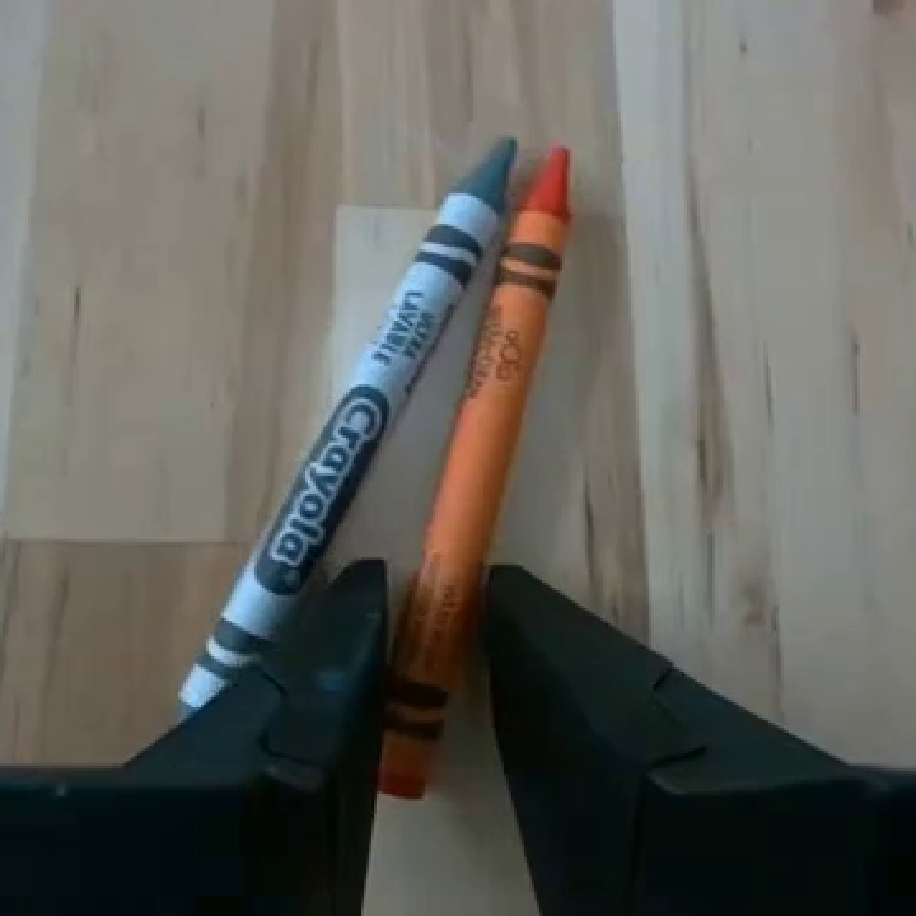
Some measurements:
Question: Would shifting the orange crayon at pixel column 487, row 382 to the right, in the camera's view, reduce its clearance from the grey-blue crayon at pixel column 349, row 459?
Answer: No

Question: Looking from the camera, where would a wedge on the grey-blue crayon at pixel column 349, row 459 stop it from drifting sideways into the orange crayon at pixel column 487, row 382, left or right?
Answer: Right

